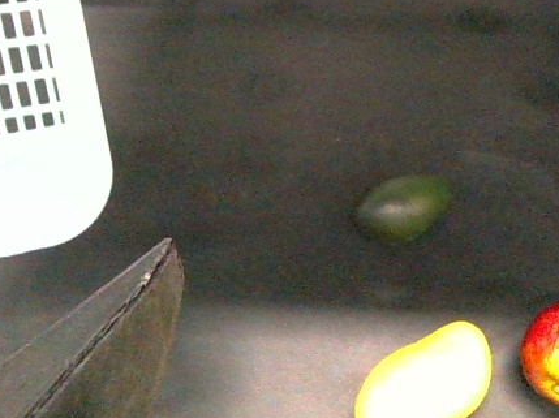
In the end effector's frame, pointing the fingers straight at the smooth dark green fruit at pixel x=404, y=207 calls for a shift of 48 mm right and 213 mm down.
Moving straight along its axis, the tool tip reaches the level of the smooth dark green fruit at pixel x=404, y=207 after 288 mm.
